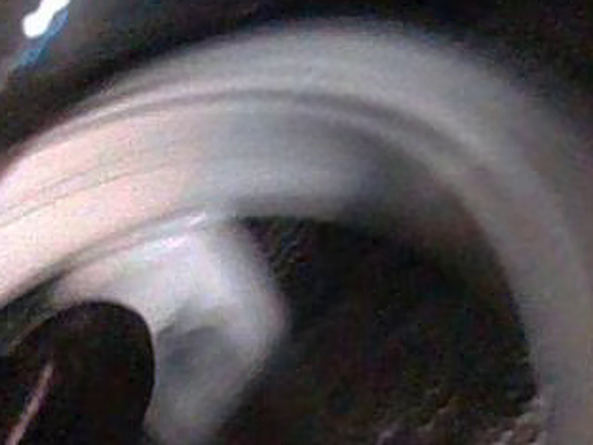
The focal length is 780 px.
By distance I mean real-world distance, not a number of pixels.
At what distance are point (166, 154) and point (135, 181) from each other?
2.4 centimetres

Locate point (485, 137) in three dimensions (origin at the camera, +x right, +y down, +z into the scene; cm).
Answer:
(7.6, -3.4, 31.1)

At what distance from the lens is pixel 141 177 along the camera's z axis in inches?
16.38

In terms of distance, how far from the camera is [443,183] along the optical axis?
324 millimetres

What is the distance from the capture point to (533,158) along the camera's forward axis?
11.62 inches

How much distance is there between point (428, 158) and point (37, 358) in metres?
0.266

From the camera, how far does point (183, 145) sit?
1.324 ft

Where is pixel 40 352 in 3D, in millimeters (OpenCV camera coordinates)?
(-26, 13, 80)

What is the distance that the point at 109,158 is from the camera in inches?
16.08

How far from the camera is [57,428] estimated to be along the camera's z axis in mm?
74

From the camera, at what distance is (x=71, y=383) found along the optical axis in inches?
3.15

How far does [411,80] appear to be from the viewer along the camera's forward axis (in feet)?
1.083

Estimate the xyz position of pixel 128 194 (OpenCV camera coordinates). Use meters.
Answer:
(-0.090, -0.014, 0.421)

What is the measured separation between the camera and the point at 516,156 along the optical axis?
0.301 metres
